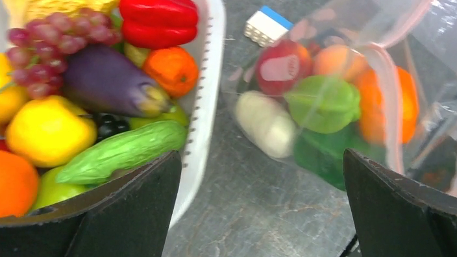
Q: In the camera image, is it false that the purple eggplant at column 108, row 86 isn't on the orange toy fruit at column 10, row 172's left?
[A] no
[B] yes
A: A
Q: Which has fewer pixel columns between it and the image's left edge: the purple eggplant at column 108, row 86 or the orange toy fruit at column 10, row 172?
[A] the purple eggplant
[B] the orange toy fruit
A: B
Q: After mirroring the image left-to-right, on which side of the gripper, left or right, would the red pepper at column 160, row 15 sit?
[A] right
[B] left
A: A
